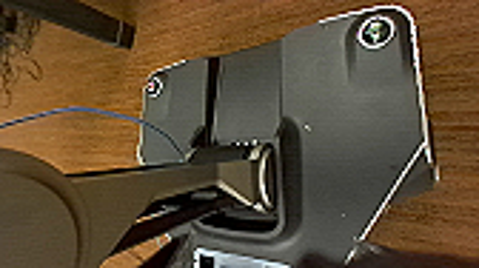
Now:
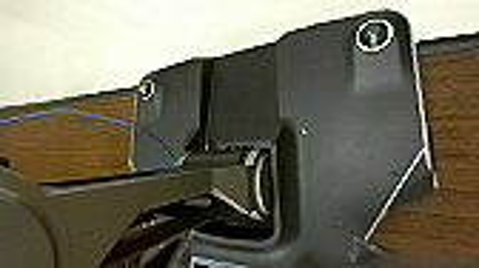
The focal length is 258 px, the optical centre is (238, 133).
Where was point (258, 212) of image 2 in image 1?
[261, 203]
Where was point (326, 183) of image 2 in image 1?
[328, 178]
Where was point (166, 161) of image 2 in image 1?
[174, 156]
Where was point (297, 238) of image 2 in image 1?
[301, 229]
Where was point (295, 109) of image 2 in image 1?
[298, 106]
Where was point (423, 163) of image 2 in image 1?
[423, 158]
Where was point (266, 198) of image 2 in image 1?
[270, 191]
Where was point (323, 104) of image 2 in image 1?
[326, 100]
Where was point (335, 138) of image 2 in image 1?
[336, 133]
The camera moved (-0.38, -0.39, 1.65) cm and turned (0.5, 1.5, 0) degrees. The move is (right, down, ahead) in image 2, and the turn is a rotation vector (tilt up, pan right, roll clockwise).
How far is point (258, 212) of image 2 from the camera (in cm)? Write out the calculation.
Same point in image 1: (261, 203)
Lens distortion: small
With the camera's turn undone = (261, 203) rotated by (-0.5, -1.5, 0) degrees = (254, 205)
Parallax in y = 205 − 212 = -7 px, too small to triangulate
Depth by eye ≈ 42.0 cm
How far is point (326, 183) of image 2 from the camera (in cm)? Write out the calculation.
Same point in image 1: (328, 178)
Lens distortion: small
With the camera's turn undone = (328, 178) rotated by (-0.5, -1.5, 0) degrees = (321, 180)
Parallax in x = 321 − 326 = -5 px, too small to triangulate
Depth by eye ≈ 43.7 cm
